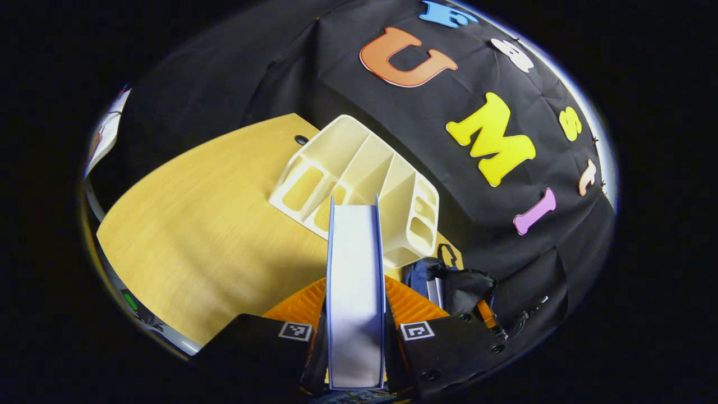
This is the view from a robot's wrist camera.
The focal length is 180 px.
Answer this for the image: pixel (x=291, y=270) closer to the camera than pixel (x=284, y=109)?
Yes.
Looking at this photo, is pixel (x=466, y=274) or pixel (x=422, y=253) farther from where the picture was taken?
Pixel (x=466, y=274).
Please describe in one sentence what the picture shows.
A wide-angle view shows a gripper with orange fingers holding a book in front of a cream-coloured divided holder on a light brown table, with colourful letters on a black cloth in the background.
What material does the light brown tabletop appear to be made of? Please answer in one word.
Wood
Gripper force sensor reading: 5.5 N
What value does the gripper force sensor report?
5.5 N
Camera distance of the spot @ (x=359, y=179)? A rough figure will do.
48 cm.
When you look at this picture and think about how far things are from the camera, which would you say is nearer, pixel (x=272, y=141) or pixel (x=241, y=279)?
Pixel (x=241, y=279).
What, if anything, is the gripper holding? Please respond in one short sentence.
The gripper is holding a book with its page edges facing the camera.
